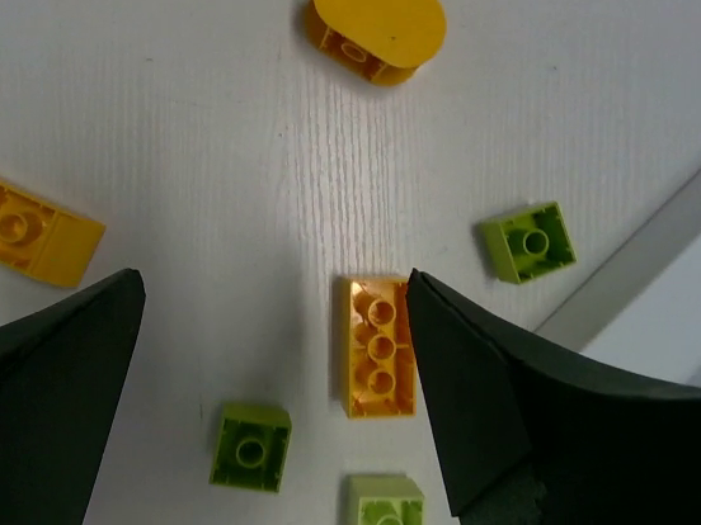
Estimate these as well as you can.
What's the minimum gripper opening that fits around the lime green lego at 527,240?
0.036 metres

How far do you reckon the lime green lego at 527,240 is from the green brick at 380,500?
0.142 metres

What distance is the lime green lego at 527,240 from the camera at?
0.243 metres

